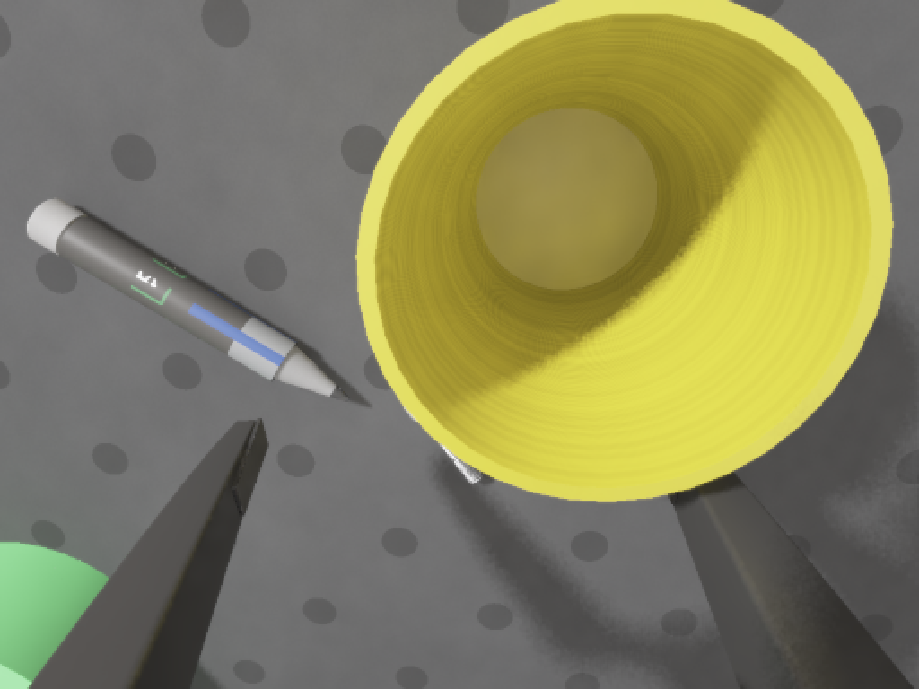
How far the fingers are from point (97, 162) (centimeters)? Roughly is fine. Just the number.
14
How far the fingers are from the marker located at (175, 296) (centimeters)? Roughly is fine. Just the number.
10
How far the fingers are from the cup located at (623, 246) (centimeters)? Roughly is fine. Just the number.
8
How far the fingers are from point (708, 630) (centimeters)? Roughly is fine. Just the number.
16
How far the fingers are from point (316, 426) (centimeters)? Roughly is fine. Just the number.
8
